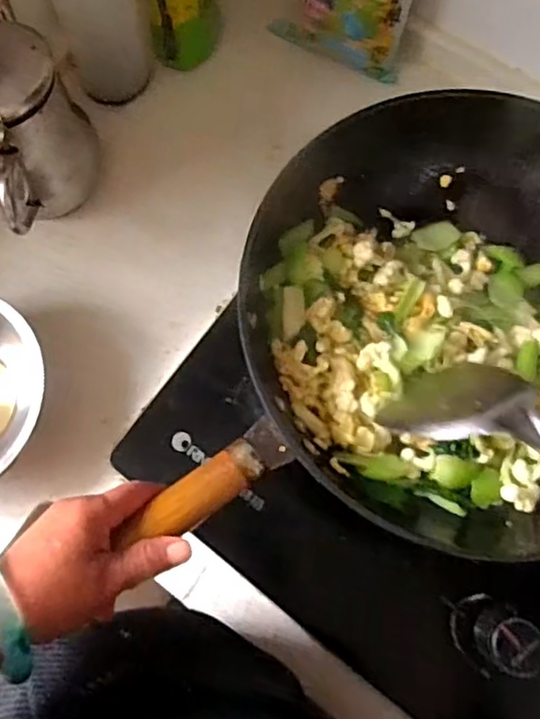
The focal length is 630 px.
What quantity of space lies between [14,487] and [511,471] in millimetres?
404

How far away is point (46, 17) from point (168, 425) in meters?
0.396

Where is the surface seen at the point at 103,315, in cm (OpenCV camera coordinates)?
(-16.2, -4.3, 59.4)

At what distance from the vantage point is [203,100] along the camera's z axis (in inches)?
25.27

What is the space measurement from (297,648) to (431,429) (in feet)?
0.796

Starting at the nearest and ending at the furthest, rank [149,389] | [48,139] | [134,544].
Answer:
[134,544] < [48,139] < [149,389]

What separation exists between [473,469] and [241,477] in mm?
172

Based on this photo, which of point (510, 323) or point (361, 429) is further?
point (510, 323)

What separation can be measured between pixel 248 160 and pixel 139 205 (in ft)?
0.393

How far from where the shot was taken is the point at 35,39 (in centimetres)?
45.7

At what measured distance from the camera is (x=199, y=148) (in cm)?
63.0

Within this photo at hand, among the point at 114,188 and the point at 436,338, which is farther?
the point at 114,188

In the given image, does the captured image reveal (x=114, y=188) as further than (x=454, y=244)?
Yes

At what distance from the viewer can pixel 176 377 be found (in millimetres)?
564

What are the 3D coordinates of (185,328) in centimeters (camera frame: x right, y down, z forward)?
(-7.9, -2.9, 58.2)

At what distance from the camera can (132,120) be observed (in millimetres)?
636

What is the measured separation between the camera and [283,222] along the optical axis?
480mm

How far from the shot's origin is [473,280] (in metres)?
0.527

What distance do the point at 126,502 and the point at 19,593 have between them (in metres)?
0.082

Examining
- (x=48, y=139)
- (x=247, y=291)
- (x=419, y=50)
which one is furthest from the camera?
(x=419, y=50)

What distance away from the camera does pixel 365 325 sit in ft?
1.645

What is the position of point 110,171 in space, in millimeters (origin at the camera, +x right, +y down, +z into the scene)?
(-166, -195, 622)

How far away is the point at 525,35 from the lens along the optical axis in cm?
61.5
